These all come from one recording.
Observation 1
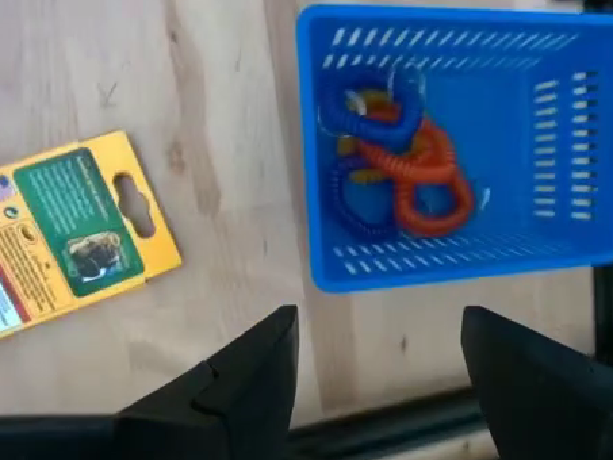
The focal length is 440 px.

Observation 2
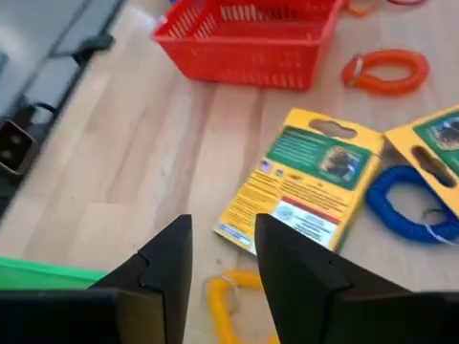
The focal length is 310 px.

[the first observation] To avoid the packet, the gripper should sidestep right.
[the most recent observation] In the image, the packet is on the right.
